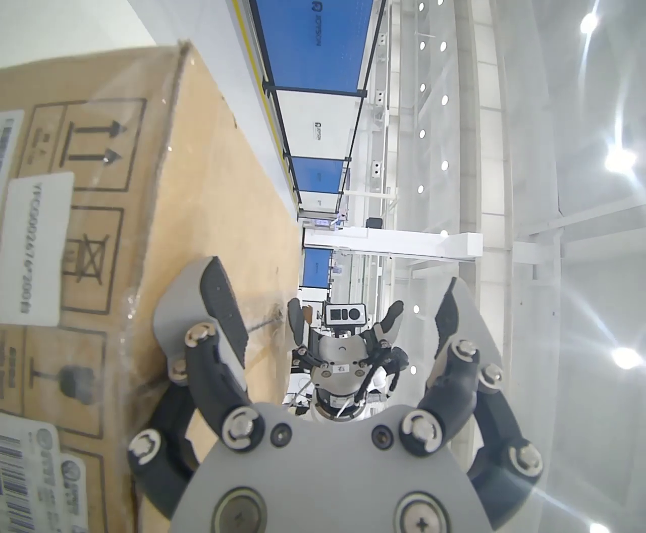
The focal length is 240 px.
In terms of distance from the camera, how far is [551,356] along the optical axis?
12.814 feet

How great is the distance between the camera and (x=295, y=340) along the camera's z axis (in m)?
0.257

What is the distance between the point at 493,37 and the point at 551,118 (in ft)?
8.331

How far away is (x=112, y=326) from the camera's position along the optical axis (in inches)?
2.86

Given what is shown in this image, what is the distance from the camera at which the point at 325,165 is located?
13.598 feet

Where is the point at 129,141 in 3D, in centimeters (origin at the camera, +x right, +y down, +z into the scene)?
(-6.3, -3.9, 7.2)

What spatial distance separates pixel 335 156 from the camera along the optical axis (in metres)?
3.856

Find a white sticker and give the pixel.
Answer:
[40,243]

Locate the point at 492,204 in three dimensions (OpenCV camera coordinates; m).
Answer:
(3.290, -1.251, 4.806)

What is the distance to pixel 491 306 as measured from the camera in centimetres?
493.9

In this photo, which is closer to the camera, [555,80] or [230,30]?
[230,30]

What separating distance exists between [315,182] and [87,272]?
5009mm

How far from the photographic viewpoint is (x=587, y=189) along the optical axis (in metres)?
3.414

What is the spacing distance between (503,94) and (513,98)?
32.9 cm

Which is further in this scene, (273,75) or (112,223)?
(273,75)

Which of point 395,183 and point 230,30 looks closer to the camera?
point 230,30

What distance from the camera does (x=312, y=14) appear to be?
72.44 inches
